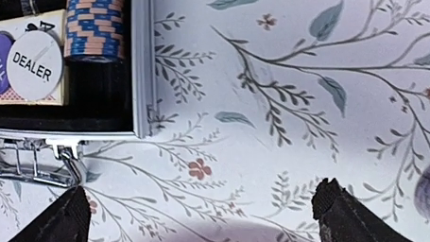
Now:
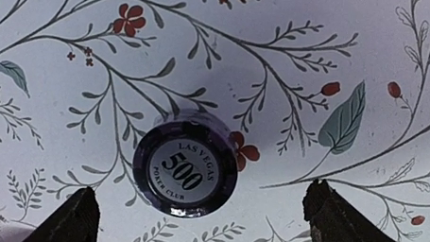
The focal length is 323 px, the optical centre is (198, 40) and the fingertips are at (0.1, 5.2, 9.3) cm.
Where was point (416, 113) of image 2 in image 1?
out of view
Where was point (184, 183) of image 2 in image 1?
out of view
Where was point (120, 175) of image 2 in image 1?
[388, 196]
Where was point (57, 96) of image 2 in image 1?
[369, 125]
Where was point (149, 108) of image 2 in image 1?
[429, 154]
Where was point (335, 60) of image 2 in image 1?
out of view
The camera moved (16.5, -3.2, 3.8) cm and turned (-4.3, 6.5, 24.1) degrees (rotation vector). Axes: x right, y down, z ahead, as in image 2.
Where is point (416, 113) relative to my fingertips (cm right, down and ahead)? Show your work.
Same point in image 1: out of view, so can't triangulate
Estimated depth ≈ 12.2 cm
Right of the camera ≈ 10.0 cm
Down from the camera ≈ 3.4 cm
Offset = (right, down, depth) - fingertips = (10.0, 3.4, 12.2) - (0.1, 5.2, 9.3) = (9.9, -1.8, 2.9) cm
Between the fingers? no
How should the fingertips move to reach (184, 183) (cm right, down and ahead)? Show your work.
Same point in image 1: out of view, so can't triangulate
Estimated depth ≈ 11.2 cm
Right of the camera ≈ -0.5 cm
Down from the camera ≈ 5.3 cm
Offset = (right, down, depth) - fingertips = (-0.5, 5.3, 11.2) - (0.1, 5.2, 9.3) = (-0.6, 0.1, 1.9) cm
Between the fingers? no
